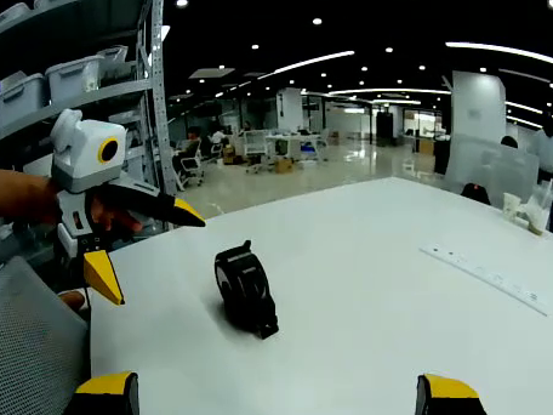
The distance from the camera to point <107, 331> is 27.4 centimetres.
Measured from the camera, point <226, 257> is 29.4 centimetres away.
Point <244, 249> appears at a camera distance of 31.1 centimetres.
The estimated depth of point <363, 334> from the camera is 26.0 centimetres.
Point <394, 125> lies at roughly 524.4 centimetres from the camera.
